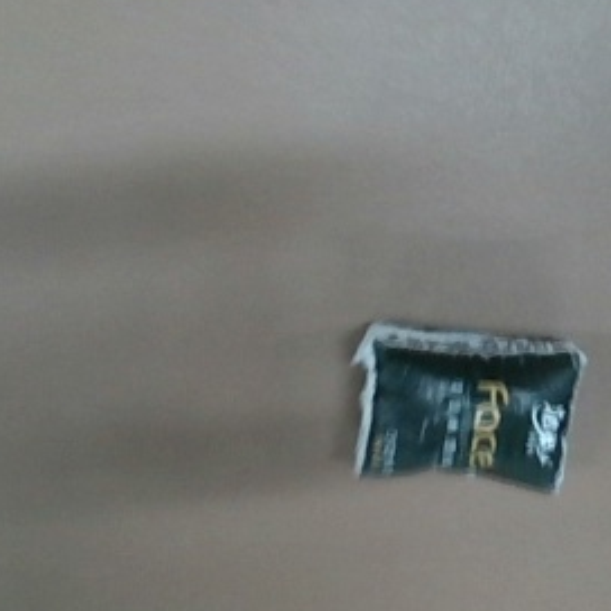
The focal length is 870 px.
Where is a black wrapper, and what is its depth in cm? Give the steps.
Pixel: (470, 405)
Opposite edges: (361, 398), (569, 418)
Span in the image = √((569 − 361)² + (418 − 398)²) = 209 px
Actual span ≈ 7.7 cm
Distance = focal length × actual span ÷ span in the image = 870 × 7.7 ÷ 209 = 32.1 cm
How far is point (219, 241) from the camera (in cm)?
31.7
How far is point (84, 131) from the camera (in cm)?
30.6
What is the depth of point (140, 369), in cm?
32.9
